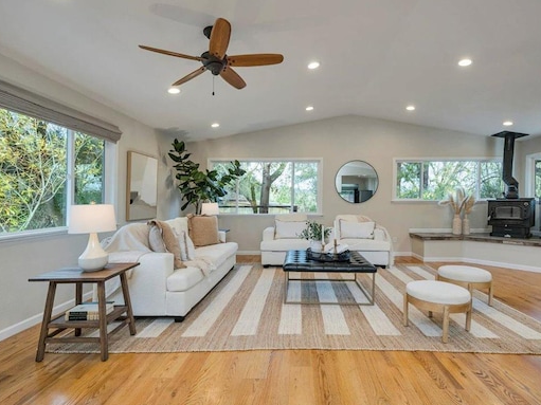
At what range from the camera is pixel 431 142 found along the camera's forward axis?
588 cm

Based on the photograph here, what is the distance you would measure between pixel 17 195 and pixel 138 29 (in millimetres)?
1918

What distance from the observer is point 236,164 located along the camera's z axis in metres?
5.98

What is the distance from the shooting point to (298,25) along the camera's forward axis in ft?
8.83

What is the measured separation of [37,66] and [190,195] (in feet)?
10.6

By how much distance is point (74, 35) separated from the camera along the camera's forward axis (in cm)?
250

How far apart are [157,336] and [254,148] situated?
447 centimetres

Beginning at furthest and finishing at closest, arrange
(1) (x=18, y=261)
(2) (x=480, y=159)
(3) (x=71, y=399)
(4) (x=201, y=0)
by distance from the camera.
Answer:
(2) (x=480, y=159)
(1) (x=18, y=261)
(4) (x=201, y=0)
(3) (x=71, y=399)

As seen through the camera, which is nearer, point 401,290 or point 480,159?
point 401,290

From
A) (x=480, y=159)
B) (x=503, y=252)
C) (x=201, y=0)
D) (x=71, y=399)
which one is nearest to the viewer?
(x=71, y=399)

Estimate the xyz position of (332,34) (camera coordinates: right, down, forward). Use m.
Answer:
(0.65, -1.71, 2.90)

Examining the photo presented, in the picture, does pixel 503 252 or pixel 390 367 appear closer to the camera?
pixel 390 367

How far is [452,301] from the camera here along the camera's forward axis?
2.28m

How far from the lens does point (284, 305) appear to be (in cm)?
325

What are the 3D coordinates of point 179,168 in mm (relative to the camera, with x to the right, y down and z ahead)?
(-1762, -667, 5891)

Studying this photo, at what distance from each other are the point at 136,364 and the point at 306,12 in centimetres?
315

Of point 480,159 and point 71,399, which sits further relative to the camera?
point 480,159

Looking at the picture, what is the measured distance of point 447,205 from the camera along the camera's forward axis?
5806 millimetres

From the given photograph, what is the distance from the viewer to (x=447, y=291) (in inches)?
93.3

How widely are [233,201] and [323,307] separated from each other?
3793 mm

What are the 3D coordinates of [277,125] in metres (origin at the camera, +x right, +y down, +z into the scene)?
(0.19, -1.65, 6.15)

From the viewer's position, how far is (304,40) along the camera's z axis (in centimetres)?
296

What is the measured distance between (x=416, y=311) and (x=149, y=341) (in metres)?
2.64
